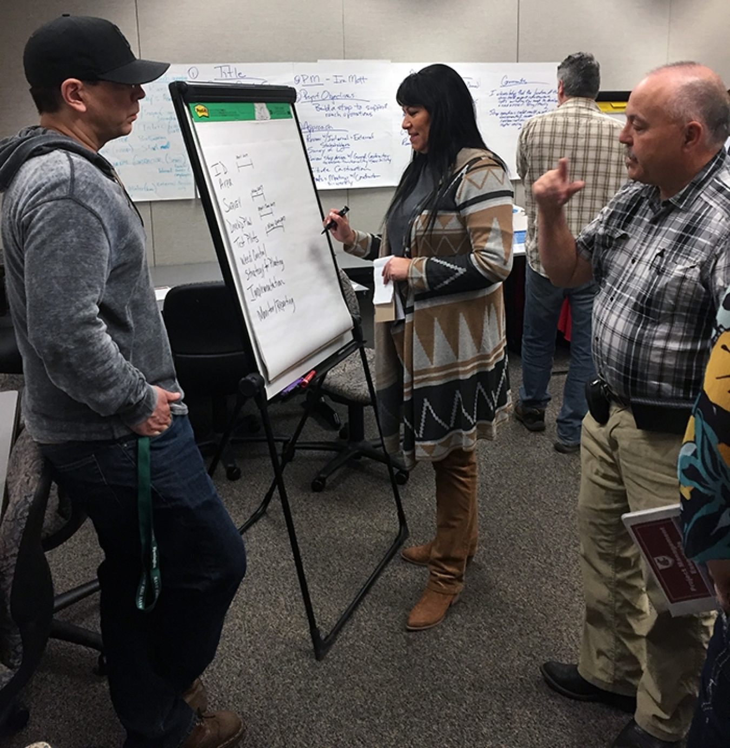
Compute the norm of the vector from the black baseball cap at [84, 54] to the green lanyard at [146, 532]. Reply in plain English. It comes to 3.5 ft.
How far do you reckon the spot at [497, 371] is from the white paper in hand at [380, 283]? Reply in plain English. My estimate is 1.4 ft.
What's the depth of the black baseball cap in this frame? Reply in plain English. Roughly 7.4 ft from the viewpoint.
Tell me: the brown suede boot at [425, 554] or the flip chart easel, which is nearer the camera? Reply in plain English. the flip chart easel
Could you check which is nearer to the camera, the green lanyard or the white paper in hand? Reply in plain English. The green lanyard is in front.
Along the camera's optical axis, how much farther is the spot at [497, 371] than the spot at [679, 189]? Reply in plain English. The spot at [497, 371] is farther by 2.2 ft.
